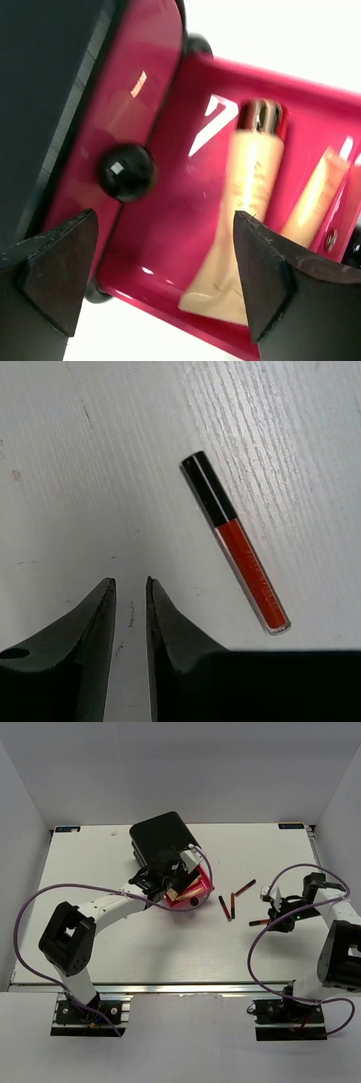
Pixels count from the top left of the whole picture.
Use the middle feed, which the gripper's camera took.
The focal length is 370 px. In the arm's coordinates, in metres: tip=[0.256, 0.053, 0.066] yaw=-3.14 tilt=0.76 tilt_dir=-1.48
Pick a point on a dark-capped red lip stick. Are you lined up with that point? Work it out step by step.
Dark-capped red lip stick: pixel (239, 546)
Going straight down, the gripper lands at: (142, 563)
Offset right in the picture ≈ 0.052 m
Offset up in the picture ≈ 0.011 m
Picture right, in the arm's axes = (cos(yaw), sin(yaw)) = (cos(-3.14), sin(-3.14)) = (-1.000, -0.002)
Picture up, in the arm's axes = (-sin(yaw), cos(yaw)) = (0.002, -1.000)
Move = offset right × picture right + offset up × picture up = 0.052 × (-1.000, -0.002) + 0.011 × (0.002, -1.000) = (-0.052, -0.011) m
New position = tip + move = (0.256, 0.053) + (-0.052, -0.011) = (0.204, 0.042) m
Length of the move = √((-0.052)² + (-0.011)²) = 0.053 m
Lined up (within 0.02 m)? 0.053 ≥ 0.02, so no
